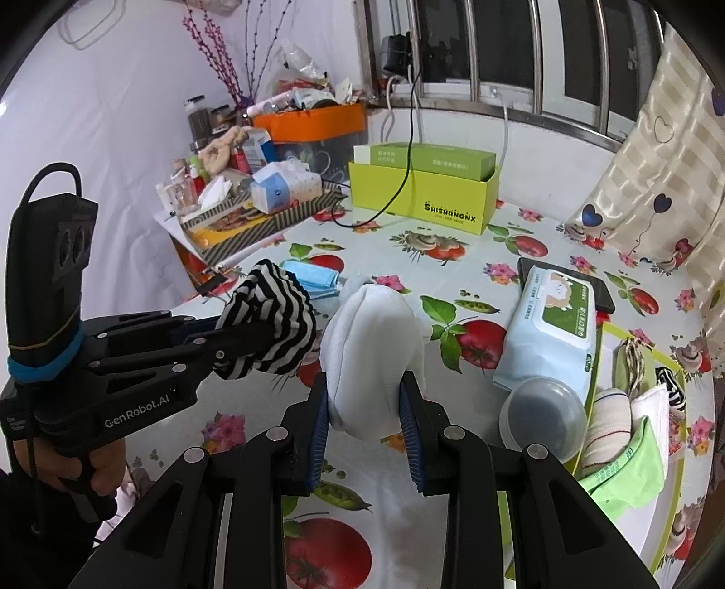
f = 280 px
Can the camera see the striped cloth right now? Reply YES or NO.

YES.

Where in the image do you see a white cloth, and how far from the camera (in inches)? It may not be in the frame, in which case answer "N/A".

column 372, row 335, 4 inches

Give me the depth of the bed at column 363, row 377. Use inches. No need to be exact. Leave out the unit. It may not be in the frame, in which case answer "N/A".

N/A

between the point at column 491, row 84 and the point at column 323, row 312 which is further from camera

point at column 491, row 84

